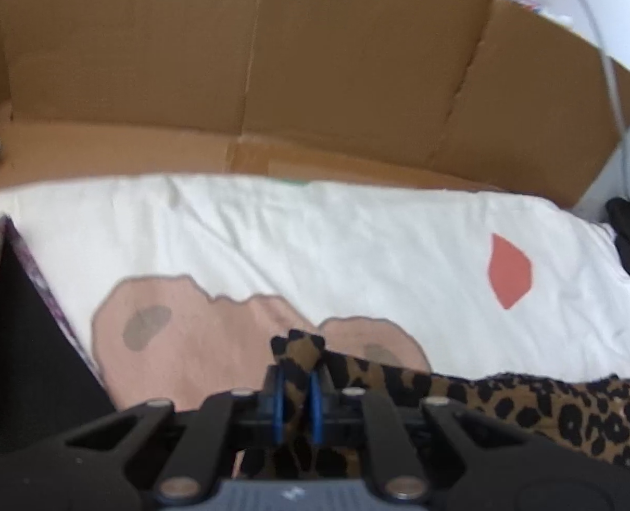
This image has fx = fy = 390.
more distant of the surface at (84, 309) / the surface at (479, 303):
The surface at (479, 303)
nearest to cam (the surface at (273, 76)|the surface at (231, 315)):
The surface at (231, 315)
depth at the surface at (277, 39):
33.3 cm
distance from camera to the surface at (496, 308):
29.3 cm
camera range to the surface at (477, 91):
35.8 cm
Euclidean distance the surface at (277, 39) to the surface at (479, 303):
30.4 cm
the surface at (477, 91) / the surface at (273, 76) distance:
21.3 cm
